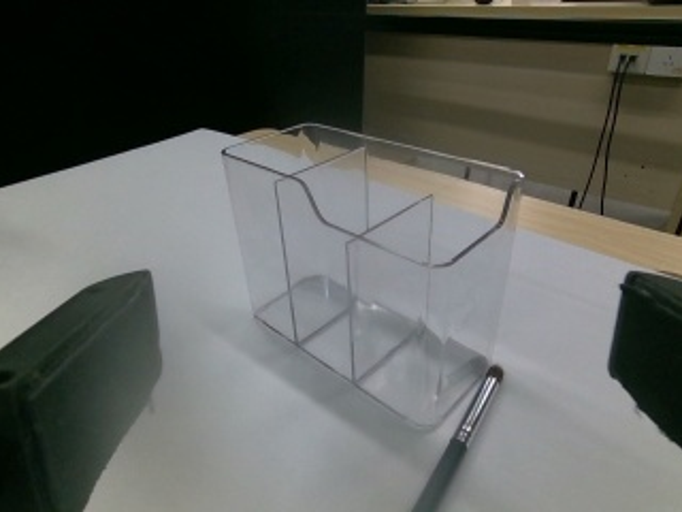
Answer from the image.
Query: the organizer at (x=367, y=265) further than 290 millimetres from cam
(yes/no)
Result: No
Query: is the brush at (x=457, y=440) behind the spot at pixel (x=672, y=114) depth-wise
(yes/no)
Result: No
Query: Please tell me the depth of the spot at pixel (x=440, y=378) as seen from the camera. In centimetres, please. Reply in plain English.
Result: The range from the camera to the spot at pixel (x=440, y=378) is 18.6 centimetres.
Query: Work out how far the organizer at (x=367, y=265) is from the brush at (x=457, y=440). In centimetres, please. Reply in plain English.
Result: The organizer at (x=367, y=265) and the brush at (x=457, y=440) are 8.3 centimetres apart.
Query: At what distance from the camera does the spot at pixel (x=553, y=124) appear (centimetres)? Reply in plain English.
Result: Measured from the camera, the spot at pixel (x=553, y=124) is 133.9 centimetres away.
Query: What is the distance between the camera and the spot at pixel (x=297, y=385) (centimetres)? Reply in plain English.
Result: Seen from the camera, the spot at pixel (x=297, y=385) lies at a depth of 22.6 centimetres.
